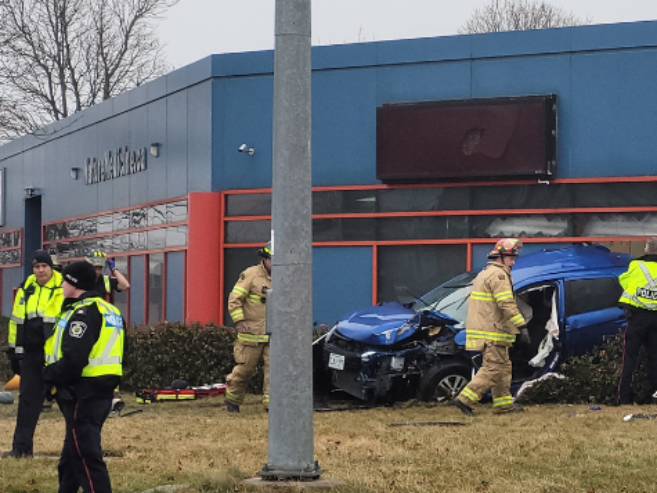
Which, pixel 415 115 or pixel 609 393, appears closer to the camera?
pixel 609 393

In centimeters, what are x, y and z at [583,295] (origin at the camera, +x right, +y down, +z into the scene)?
(287, 55, 1358)

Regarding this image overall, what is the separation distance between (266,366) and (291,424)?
18.8ft

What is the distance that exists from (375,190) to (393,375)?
658 centimetres

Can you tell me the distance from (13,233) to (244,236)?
14699mm

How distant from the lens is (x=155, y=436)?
1122 centimetres

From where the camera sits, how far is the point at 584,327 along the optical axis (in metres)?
13.5

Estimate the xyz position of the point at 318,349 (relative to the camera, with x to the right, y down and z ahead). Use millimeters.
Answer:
(-106, 1131, 13321)

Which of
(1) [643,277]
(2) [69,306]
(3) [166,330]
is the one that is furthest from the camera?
(3) [166,330]

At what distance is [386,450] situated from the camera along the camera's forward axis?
968cm

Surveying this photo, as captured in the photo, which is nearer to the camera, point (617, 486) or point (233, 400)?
point (617, 486)

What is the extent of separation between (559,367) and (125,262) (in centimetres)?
1281

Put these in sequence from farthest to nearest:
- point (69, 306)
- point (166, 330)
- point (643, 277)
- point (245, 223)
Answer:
1. point (245, 223)
2. point (166, 330)
3. point (643, 277)
4. point (69, 306)

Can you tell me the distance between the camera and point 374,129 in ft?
62.6

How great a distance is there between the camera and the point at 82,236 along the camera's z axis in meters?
27.0

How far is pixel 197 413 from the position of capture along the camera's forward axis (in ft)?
44.8

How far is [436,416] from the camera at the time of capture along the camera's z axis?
39.8 feet

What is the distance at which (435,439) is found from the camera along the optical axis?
10196 mm

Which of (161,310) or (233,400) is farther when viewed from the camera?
(161,310)

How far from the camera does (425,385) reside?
42.5 feet

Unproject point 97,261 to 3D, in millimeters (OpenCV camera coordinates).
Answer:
(-2784, 176, 14730)

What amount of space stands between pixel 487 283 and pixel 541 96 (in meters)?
6.35

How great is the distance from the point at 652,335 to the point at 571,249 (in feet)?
6.60
